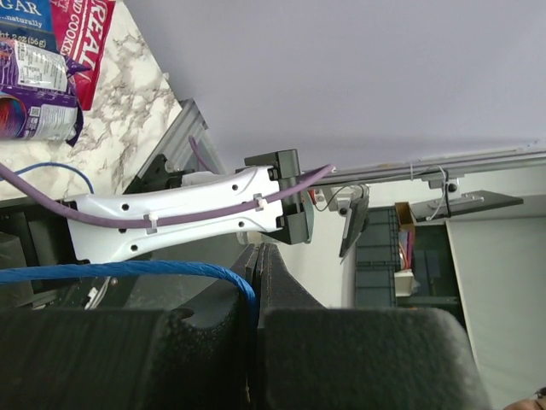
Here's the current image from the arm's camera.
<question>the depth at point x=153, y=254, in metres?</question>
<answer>Depth: 0.669 m.</answer>
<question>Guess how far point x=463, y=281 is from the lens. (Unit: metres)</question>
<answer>The camera is 2.691 m from point x=463, y=281.</answer>
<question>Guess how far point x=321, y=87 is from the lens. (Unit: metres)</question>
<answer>Maybe 0.758 m.</answer>
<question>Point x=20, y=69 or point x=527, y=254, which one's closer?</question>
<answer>I'd say point x=20, y=69.</answer>
